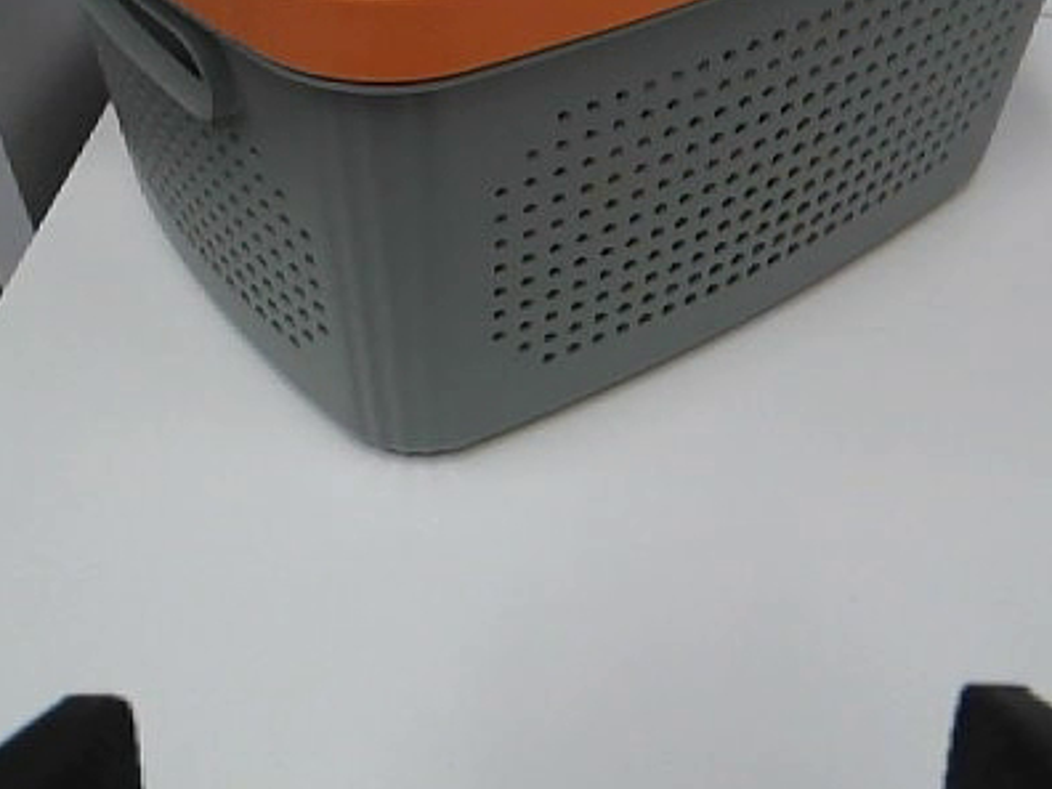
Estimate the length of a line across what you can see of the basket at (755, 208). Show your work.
Physical size ≈ 35.2 cm
Edge pixels: (131, 158), (981, 158)
Apparent size = 981 - 131 = 850 px
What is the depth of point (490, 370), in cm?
44.8
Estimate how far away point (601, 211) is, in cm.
41.9
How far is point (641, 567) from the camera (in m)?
0.448
